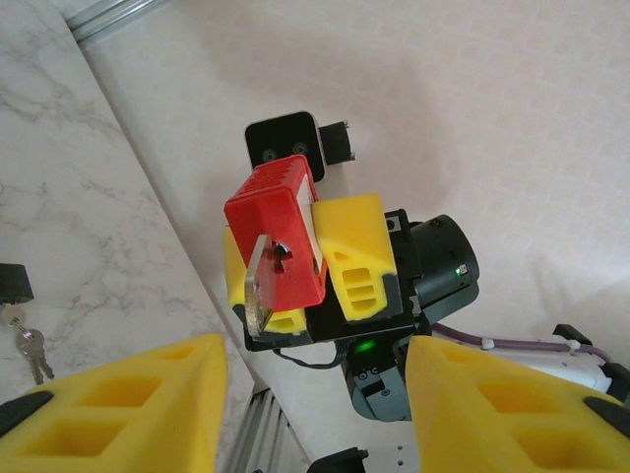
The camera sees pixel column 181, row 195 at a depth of 27.6 inches.
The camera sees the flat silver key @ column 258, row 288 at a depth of 3.7 inches.
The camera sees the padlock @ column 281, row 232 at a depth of 4.3 inches.
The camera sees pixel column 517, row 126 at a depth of 27.2 inches.
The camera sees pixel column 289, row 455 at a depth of 25.4 inches.
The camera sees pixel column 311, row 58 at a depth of 27.0 inches.
